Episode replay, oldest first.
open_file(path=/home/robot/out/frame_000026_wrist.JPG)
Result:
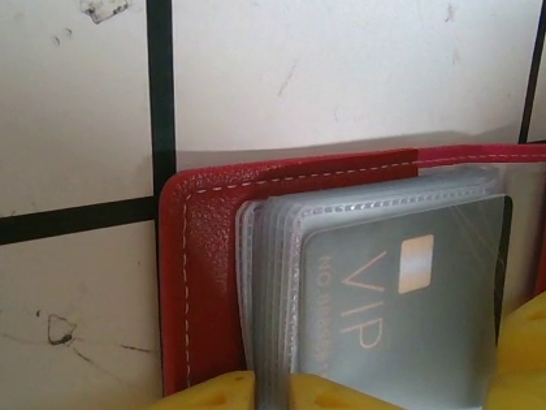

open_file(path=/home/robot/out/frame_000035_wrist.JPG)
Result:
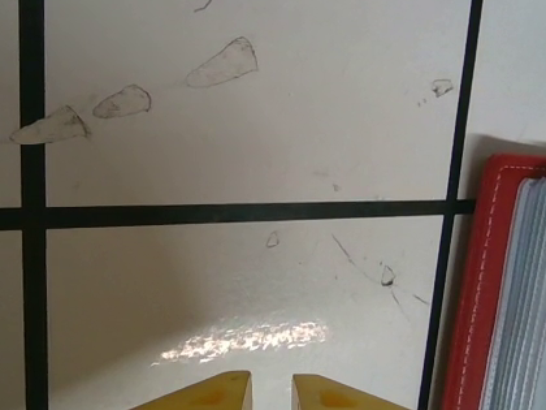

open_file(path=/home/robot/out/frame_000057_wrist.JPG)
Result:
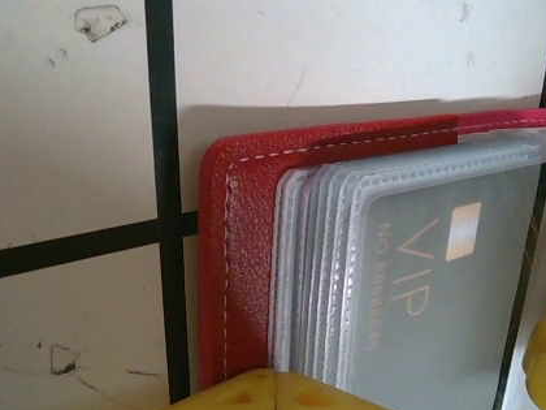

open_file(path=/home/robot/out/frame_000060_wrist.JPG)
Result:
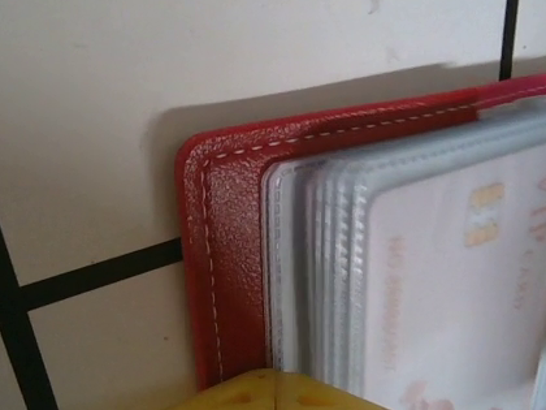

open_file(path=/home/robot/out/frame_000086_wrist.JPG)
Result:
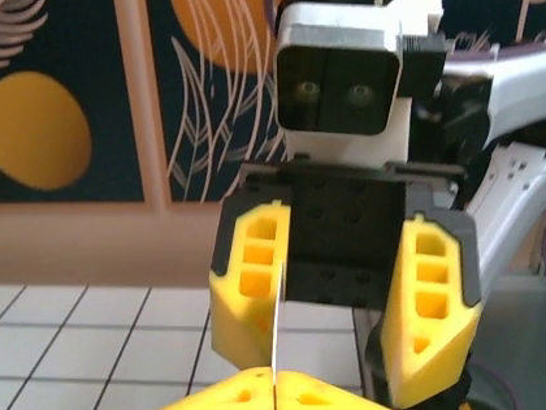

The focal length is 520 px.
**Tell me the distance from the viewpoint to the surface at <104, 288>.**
around 0.783 meters

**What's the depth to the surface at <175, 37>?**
around 0.690 meters

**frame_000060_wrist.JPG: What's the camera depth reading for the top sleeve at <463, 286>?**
around 0.096 meters

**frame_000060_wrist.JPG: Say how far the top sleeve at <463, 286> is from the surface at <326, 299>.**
around 0.030 meters

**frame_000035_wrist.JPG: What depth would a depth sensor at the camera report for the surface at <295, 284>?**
around 0.117 meters

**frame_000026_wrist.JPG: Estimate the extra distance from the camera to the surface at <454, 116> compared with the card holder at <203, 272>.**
around 0.031 meters

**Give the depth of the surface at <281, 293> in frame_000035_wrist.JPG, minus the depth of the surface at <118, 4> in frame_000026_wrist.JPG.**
0.045 meters

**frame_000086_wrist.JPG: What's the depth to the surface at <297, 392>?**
around 0.081 meters

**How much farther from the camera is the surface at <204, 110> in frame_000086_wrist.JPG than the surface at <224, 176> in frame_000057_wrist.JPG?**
0.657 meters

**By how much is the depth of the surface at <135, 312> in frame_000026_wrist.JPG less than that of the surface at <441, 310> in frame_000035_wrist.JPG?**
0.056 meters

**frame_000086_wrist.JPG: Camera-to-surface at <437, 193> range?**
around 0.200 meters

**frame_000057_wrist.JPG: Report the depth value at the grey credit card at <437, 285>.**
around 0.101 meters

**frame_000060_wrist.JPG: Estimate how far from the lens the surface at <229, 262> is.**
around 0.079 meters

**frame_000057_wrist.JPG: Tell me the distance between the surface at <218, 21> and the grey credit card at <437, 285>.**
around 0.064 meters

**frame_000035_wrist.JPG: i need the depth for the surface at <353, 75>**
around 0.114 meters

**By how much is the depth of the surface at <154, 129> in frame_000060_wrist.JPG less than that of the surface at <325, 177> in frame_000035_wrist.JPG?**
0.044 meters

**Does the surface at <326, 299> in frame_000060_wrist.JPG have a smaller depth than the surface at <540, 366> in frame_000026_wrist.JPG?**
yes

